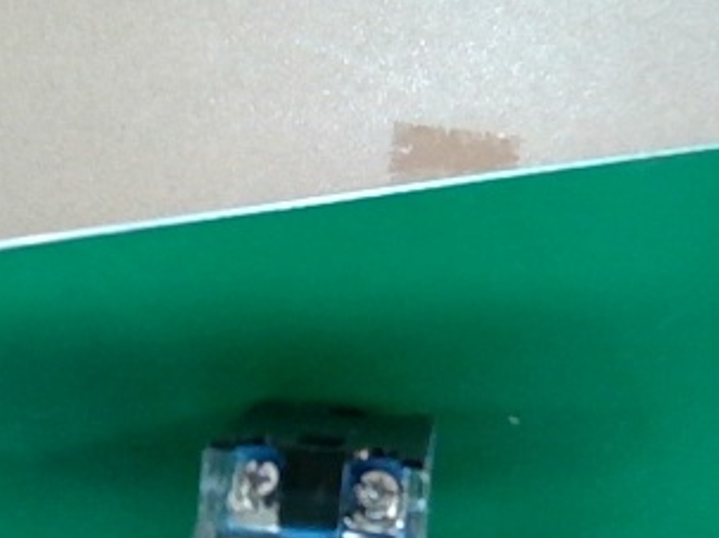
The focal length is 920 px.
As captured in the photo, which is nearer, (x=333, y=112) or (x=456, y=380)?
(x=456, y=380)

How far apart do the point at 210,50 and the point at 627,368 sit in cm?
12.3

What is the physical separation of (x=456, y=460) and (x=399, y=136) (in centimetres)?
9.3

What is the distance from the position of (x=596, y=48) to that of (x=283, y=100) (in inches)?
2.86

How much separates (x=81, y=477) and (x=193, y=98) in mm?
101

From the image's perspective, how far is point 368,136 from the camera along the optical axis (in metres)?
0.215

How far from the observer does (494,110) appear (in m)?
0.214

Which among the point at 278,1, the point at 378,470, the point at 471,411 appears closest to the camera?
the point at 378,470

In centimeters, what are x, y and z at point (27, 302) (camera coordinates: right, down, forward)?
(-5.2, 0.5, 14.4)

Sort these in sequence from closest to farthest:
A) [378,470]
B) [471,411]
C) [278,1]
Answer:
[378,470]
[471,411]
[278,1]

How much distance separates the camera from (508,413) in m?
0.145

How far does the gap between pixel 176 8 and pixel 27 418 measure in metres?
0.109

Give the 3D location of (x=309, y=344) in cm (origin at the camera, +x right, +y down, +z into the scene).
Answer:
(-0.8, 1.2, 14.5)

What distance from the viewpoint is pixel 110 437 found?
14.6 cm

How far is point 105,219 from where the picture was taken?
21.8 centimetres

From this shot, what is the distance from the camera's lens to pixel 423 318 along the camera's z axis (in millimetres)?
144

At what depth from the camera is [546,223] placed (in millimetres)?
143

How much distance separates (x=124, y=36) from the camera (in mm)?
215

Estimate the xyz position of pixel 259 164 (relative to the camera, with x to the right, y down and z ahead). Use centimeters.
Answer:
(-2.3, -2.4, 21.6)

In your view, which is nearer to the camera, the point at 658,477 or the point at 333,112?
the point at 658,477

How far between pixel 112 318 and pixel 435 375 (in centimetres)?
5.2

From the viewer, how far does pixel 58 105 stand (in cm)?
21.6

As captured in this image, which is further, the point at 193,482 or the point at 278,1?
the point at 278,1
